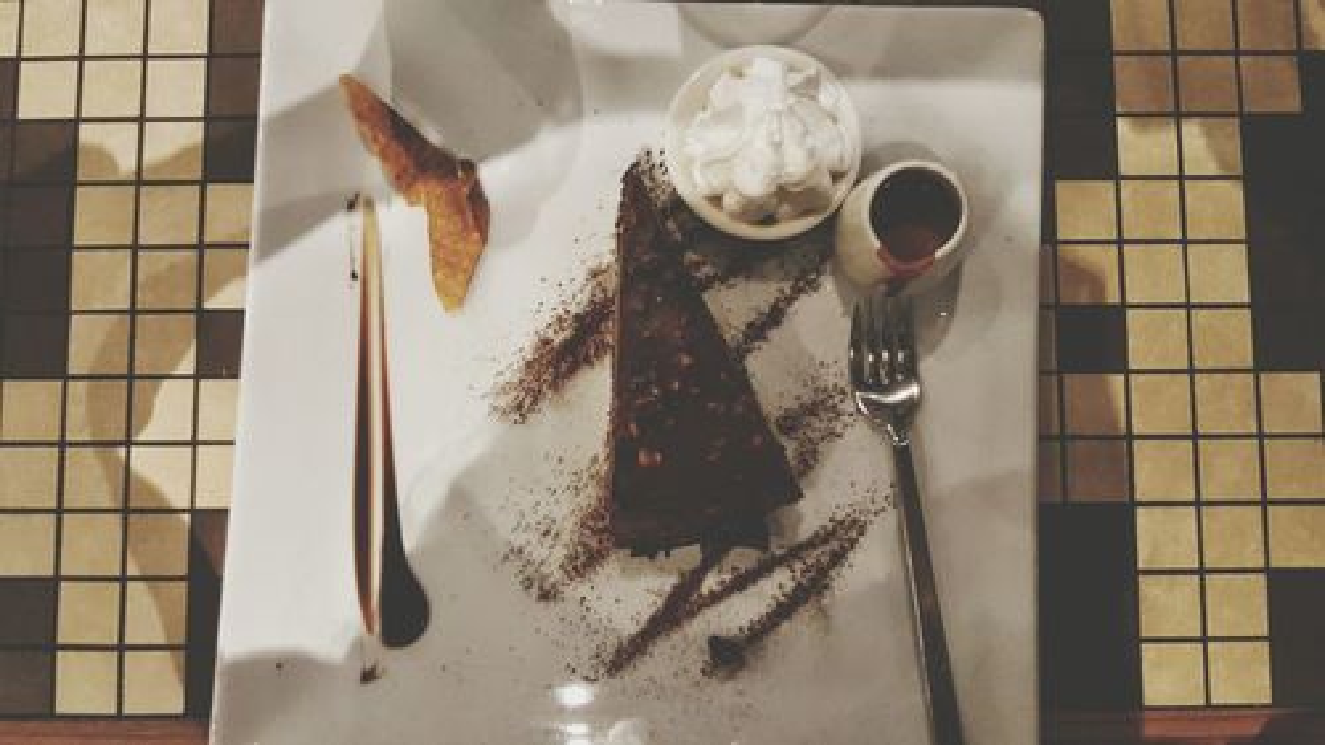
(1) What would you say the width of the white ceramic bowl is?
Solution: 7cm
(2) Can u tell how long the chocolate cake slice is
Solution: 13cm
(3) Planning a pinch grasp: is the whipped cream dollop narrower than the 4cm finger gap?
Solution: no
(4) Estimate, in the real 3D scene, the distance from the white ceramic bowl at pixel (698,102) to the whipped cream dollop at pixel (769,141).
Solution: 4cm
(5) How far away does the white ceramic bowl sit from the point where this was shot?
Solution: 60cm
